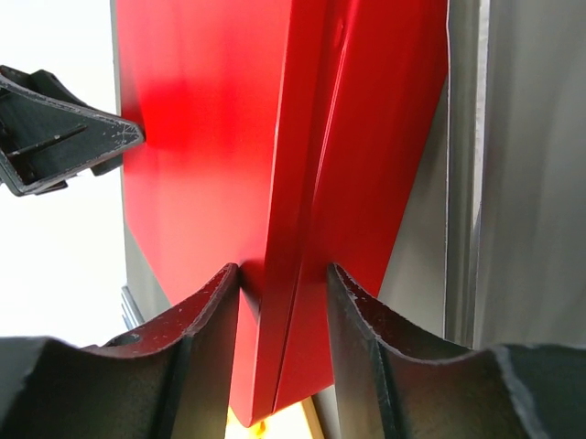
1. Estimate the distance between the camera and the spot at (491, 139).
~125 mm
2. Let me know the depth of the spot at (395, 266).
~167 mm
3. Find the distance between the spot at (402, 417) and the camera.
~58 mm
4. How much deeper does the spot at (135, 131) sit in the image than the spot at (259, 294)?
~118 mm
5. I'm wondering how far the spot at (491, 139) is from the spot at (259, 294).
~98 mm
